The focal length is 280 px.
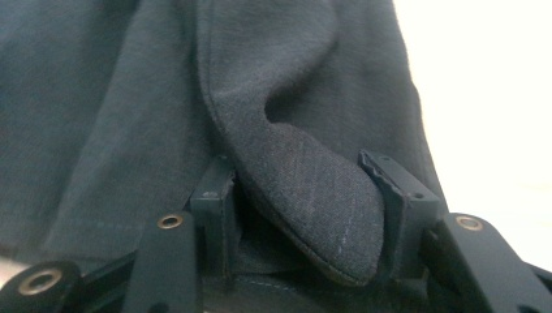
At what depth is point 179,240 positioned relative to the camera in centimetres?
6.2

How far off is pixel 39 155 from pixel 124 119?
4.0 centimetres

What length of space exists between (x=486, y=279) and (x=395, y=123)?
0.082 m

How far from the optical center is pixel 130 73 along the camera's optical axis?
132 mm

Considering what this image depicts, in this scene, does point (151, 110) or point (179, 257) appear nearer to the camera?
point (179, 257)

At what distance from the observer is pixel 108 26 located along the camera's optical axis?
0.160 m

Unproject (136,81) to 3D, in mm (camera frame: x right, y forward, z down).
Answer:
(-64, 130, -34)

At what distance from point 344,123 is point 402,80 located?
37mm

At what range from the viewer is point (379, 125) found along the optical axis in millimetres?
126

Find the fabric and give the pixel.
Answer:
(313,189)

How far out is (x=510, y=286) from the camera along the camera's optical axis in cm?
5.1

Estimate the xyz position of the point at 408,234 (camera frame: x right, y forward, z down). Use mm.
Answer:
(35, 74, 21)

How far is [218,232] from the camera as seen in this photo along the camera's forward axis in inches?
2.88

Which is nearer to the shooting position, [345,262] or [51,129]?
[345,262]

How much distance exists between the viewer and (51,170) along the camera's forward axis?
0.384ft

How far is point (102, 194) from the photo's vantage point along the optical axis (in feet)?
0.327

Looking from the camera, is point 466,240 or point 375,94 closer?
point 466,240

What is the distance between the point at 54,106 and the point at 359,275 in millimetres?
154
